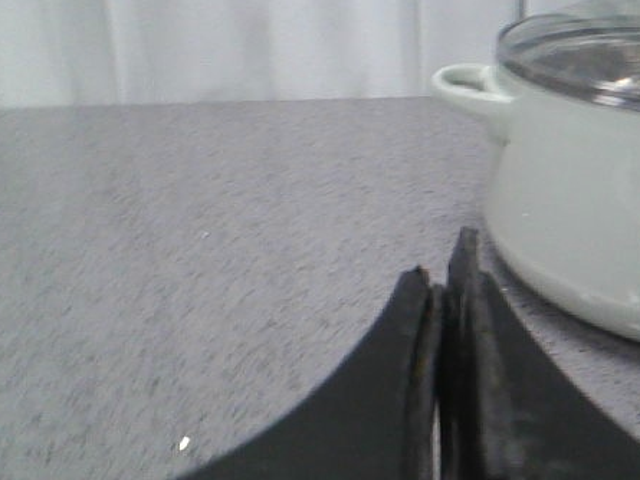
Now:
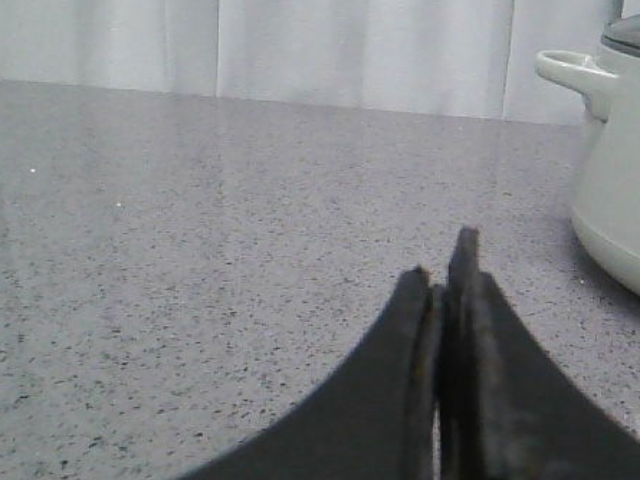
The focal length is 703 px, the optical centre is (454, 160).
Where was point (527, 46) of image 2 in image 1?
[436, 21]
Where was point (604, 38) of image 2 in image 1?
[499, 56]
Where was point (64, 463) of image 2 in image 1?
out of view
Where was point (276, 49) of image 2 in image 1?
[176, 50]
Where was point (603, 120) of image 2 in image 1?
[503, 141]
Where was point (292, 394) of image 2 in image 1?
hidden
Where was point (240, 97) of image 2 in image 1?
[146, 102]
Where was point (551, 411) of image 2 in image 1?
on the gripper
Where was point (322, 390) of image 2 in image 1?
on the gripper
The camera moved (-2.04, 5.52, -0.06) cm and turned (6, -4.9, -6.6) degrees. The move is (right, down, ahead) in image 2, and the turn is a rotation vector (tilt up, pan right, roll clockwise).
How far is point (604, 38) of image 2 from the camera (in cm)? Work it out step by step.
In image 1: (499, 56)
Lens distortion: small
Corrected for the turn = (499, 56) rotated by (-6, 4.9, 6.6) degrees = (567, 139)
Parallax in y = 139 - 38 = 101 px
Pixels from centre = 139 - 160 = -21 px
Depth = (focal length × move down - pixels from centre × move ahead) / parallax = (703 × 5.52 - (-21) × (-0.06)) / 101 = (3880.56 - 1.26) / 101 = 3879.3 / 101 = 38.4 cm
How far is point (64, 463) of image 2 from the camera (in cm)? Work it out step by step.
In image 1: out of view, so can't triangulate
Depth by eye ≈ 23.3 cm
